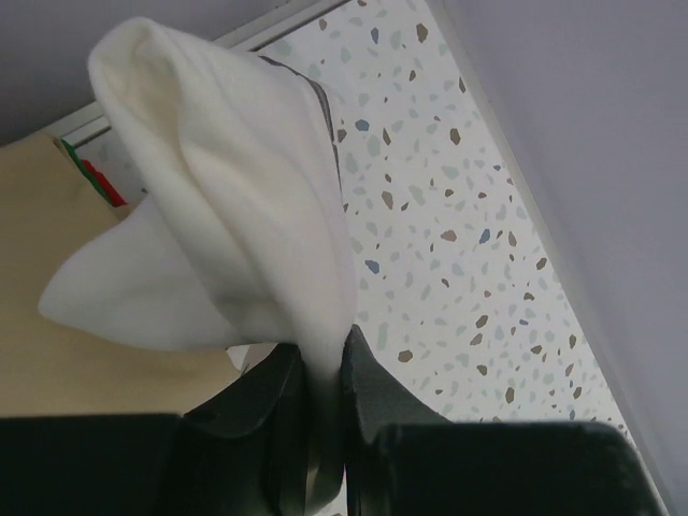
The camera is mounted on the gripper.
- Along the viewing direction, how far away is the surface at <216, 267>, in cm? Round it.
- The camera is separated from the surface at <216, 267> by 12 cm.
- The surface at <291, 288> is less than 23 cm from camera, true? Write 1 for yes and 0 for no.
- 1
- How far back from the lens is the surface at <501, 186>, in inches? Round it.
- The camera is separated from the surface at <501, 186> by 20 in.
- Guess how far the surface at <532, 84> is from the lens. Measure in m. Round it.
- The camera sees the surface at <532, 84> at a depth of 0.45 m.
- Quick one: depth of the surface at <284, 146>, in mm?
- From where the picture was taken, the surface at <284, 146> is about 123 mm away.
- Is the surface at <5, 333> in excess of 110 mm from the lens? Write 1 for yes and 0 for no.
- 1
